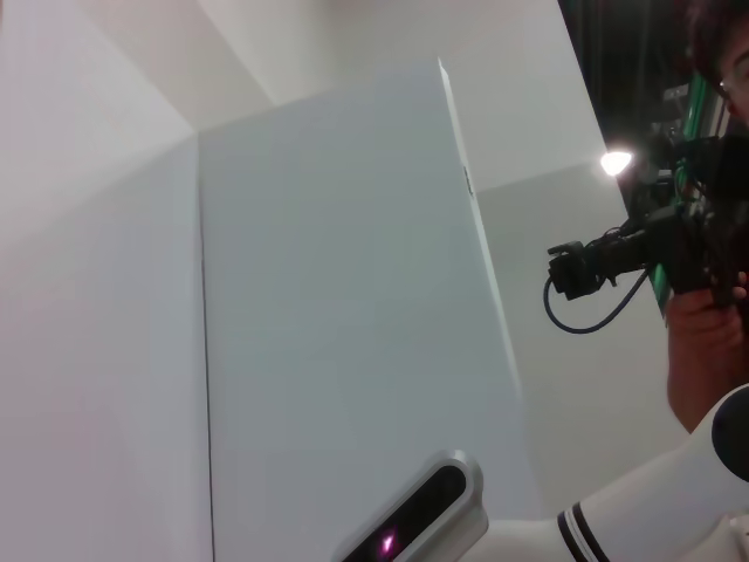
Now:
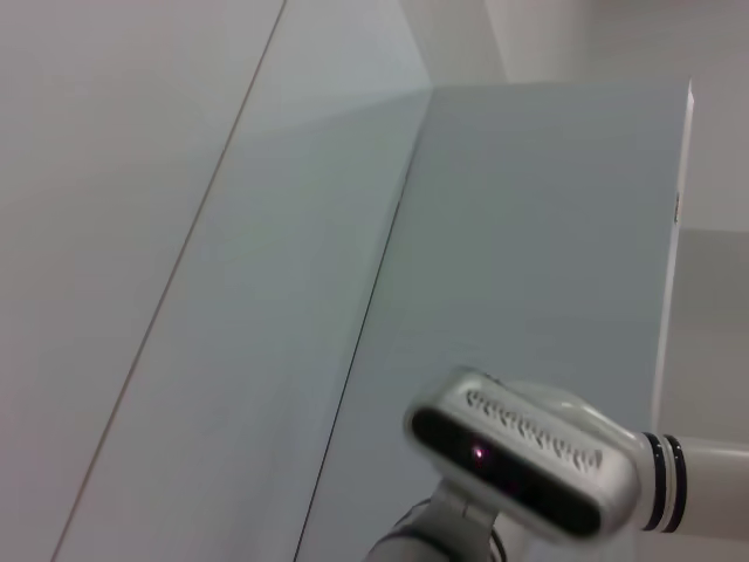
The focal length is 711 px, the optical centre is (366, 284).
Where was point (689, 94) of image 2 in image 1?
[442, 70]
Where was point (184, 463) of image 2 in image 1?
out of view
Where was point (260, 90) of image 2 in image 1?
out of view
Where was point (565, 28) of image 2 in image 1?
[310, 38]
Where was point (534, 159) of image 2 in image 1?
[321, 175]
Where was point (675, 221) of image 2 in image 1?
[471, 194]
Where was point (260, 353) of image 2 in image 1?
[96, 482]
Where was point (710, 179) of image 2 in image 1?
[487, 140]
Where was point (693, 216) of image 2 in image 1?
[483, 177]
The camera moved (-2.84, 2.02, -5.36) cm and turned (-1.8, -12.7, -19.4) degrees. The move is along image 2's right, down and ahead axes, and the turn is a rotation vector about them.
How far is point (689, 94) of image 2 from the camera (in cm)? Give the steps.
Same point in image 1: (442, 70)
Lens distortion: small
Without the rotation = (442, 70) rotated by (1.8, 12.7, 19.4) degrees = (684, 100)
Shift in y = 100 - 94 = 6 px, too small to triangulate
Depth by eye ≈ 97.5 cm
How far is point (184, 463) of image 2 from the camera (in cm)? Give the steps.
Same point in image 1: out of view, so can't triangulate
Depth by eye ≈ 68.0 cm
